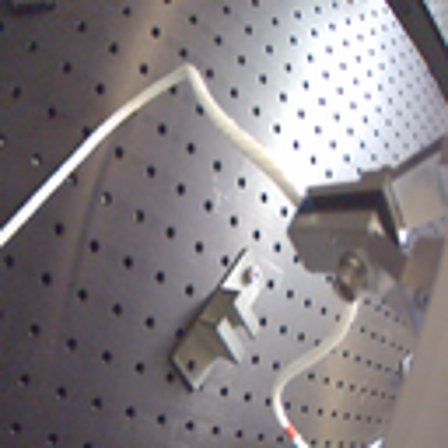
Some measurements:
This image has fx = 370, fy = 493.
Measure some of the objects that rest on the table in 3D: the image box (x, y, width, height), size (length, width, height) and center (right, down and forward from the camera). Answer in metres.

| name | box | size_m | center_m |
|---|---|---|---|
| metal bracket | [172, 248, 90, 140] | [0.087, 0.032, 0.028] | [0.004, 0.053, 0.261] |

